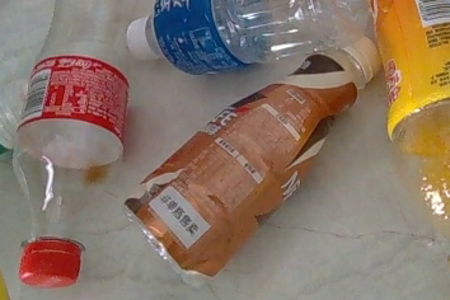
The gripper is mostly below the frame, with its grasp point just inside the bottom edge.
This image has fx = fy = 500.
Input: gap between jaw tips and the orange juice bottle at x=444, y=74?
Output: ~16.8 centimeters
